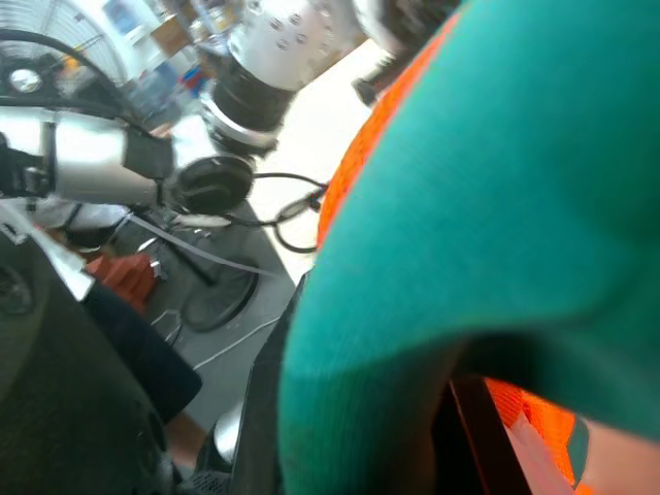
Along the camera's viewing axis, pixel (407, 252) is 5.3 cm out.
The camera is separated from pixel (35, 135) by 28.4 cm.
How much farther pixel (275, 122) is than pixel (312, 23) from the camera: 6.3 cm.
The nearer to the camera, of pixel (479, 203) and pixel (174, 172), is pixel (479, 203).
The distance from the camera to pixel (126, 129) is 31.2 cm.
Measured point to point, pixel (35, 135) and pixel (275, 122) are 17.0 cm apart.
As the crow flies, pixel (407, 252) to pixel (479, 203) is 1.1 cm.
